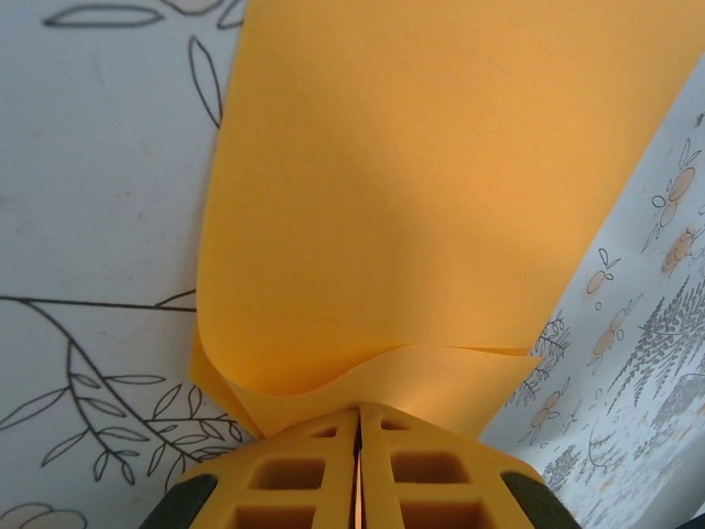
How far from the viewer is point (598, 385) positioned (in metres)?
0.183

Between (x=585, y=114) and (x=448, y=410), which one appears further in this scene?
(x=448, y=410)

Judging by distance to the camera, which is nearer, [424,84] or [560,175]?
[424,84]

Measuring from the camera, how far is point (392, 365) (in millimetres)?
90

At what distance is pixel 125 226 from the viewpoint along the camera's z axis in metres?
0.050

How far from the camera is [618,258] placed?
13.3cm

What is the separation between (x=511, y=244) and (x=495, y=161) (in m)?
0.023

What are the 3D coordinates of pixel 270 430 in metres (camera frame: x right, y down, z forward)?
(-0.014, 0.030, 0.079)

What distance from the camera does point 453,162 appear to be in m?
0.075

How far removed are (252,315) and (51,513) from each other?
0.040m

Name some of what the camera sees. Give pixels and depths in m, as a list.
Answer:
- orange paper sheet (441, 220): 0.080 m

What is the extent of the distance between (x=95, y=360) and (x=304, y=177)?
0.119ft

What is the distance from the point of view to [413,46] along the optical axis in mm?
61

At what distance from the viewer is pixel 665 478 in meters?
0.502

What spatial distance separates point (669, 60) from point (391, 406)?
10.1 centimetres

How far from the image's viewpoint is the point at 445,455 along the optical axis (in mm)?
70

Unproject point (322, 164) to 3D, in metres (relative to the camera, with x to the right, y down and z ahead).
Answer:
(-0.004, -0.014, 0.061)

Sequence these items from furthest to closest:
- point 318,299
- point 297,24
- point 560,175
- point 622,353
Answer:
point 622,353 > point 560,175 > point 318,299 > point 297,24
